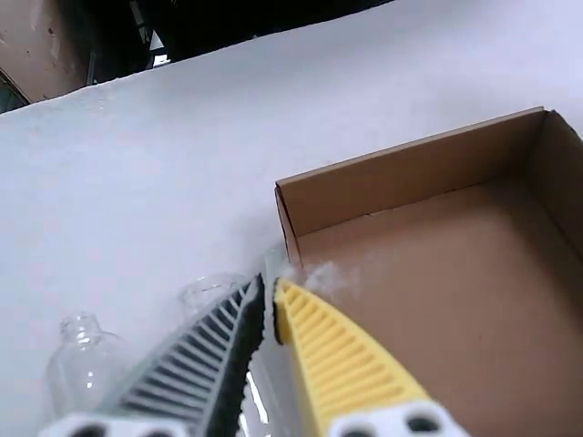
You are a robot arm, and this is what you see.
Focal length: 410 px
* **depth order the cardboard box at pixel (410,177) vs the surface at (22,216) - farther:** The surface at (22,216).
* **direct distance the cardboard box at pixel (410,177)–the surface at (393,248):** 0.04 m.
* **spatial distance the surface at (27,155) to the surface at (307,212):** 0.29 m.
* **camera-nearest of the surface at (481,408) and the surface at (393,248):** The surface at (481,408).
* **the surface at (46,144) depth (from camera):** 0.38 m.
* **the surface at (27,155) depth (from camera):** 0.38 m.
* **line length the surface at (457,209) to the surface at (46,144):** 0.35 m.
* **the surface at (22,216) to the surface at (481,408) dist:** 0.35 m.
